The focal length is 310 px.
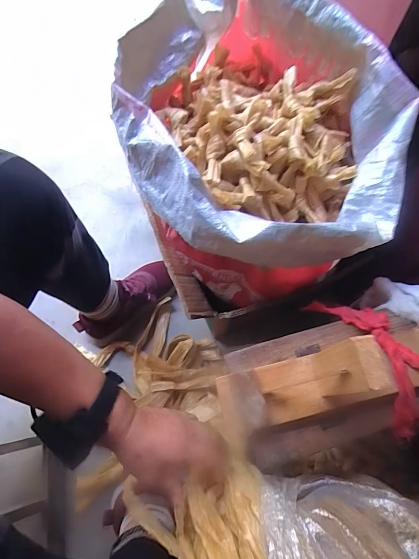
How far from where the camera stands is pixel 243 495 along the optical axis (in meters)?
0.35

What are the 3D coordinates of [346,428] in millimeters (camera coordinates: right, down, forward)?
(152, 165, 333)

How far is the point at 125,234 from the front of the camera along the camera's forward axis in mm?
809

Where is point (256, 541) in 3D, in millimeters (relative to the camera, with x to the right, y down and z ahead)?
(48, 266, 306)

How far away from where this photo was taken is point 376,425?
0.33m

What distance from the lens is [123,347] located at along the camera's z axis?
70.1 cm

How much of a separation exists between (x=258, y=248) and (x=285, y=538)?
281mm

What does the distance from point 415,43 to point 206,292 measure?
0.43 meters

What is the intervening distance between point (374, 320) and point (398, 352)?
0.04m

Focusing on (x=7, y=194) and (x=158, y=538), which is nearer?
(x=7, y=194)

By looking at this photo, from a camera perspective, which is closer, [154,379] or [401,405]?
[401,405]

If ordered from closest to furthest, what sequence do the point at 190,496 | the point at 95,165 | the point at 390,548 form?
1. the point at 390,548
2. the point at 190,496
3. the point at 95,165

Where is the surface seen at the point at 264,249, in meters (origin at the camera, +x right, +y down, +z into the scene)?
(0.058, -0.031, 0.327)

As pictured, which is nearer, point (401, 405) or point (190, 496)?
point (401, 405)

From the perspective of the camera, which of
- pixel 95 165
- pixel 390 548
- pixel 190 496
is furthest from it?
pixel 95 165

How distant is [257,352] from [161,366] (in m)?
0.32

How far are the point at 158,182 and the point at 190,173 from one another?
0.06 m

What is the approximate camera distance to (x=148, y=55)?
0.40 m

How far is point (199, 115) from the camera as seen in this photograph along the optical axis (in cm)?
41.8

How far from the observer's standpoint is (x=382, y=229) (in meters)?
0.34

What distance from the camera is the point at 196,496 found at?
0.38 m

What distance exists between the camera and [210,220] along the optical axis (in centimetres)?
31.5

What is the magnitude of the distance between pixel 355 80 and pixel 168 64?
0.24m
